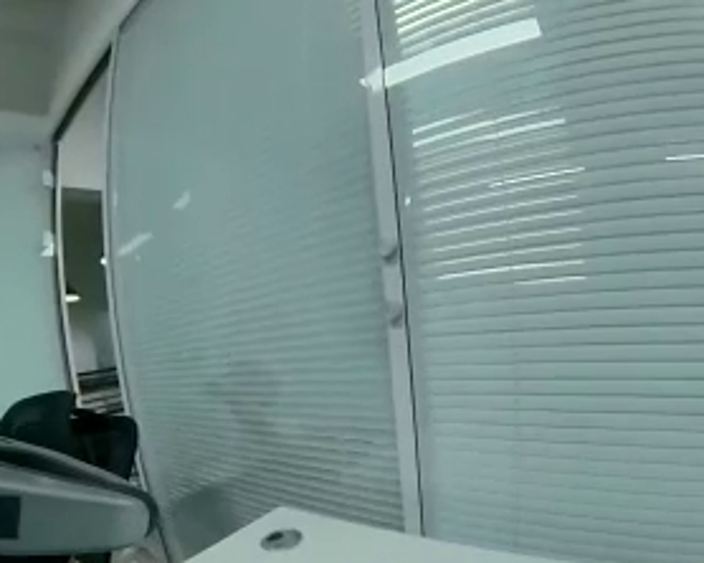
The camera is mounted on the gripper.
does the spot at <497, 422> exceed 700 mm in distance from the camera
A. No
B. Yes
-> A
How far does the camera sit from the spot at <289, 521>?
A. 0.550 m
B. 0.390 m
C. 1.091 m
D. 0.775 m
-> A
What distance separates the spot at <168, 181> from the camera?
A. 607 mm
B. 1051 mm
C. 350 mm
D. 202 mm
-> B
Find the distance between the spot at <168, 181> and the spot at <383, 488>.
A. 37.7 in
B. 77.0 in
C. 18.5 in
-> A
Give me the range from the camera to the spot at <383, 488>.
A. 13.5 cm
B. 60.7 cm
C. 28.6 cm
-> B
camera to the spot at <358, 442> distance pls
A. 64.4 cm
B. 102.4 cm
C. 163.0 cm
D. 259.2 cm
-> A
